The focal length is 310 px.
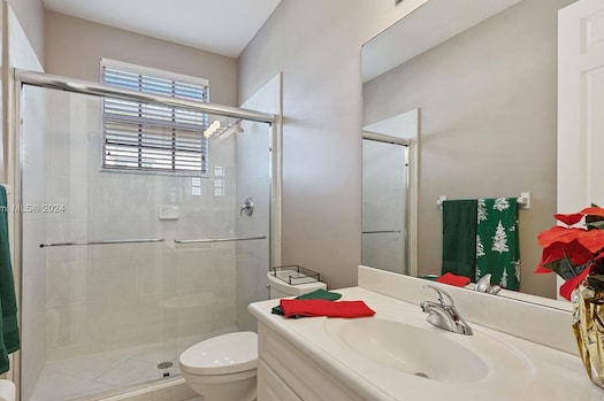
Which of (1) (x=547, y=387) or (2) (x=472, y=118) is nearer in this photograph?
(1) (x=547, y=387)

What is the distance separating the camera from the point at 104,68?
241 cm

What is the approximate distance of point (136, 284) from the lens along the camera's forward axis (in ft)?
7.27

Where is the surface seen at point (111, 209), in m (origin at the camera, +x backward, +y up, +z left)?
(-2.14, -0.07, 1.38)

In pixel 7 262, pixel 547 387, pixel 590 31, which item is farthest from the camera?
pixel 7 262

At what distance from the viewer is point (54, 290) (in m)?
1.99

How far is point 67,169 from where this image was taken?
2002mm

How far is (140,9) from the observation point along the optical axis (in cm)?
222

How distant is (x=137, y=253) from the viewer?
221cm

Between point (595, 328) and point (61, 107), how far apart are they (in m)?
2.66

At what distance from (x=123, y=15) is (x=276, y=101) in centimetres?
134

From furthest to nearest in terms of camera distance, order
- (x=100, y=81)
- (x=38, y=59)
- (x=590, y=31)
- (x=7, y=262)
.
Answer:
(x=100, y=81) > (x=38, y=59) > (x=7, y=262) > (x=590, y=31)

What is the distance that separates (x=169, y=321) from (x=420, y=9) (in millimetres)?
2373

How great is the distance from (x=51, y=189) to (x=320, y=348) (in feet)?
6.89

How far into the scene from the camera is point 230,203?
2386 mm

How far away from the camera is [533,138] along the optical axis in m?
0.90

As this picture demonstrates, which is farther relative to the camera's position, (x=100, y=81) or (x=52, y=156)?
(x=100, y=81)

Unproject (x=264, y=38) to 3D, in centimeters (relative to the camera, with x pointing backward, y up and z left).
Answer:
(-243, 127, 30)

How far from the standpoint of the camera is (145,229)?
221 centimetres

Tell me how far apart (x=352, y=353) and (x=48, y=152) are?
2271mm

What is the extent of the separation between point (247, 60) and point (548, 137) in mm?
2430

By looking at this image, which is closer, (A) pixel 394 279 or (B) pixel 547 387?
(B) pixel 547 387

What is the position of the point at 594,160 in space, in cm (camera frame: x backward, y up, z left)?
(-79, 10, -70)
